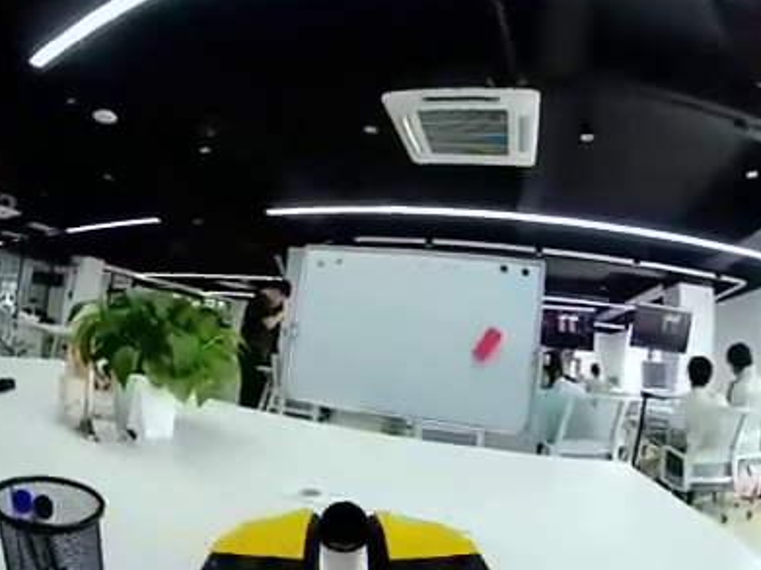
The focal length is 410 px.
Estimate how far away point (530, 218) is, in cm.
384.8
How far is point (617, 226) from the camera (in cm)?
353.0
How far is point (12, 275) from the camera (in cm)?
460.0
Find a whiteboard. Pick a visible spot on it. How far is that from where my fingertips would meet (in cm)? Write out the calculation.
Where the fingertips would meet: pixel (362, 497), depth ~ 12.8 cm
Whiteboard: pixel (407, 341), depth ~ 142.9 cm
Forward = object depth - fingertip depth = 142.9 - 12.8 = 130.1 cm
Right of the fingertips ~ 27.0 cm
Down from the fingertips ~ -1.4 cm
Total distance = sqrt(forward**2 + right**2 + down**2) = sqrt(130.1**2 + 27.0**2 + (-1.4)**2) = 132.9 cm
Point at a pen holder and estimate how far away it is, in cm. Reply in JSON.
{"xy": [49, 549], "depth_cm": 18.6}
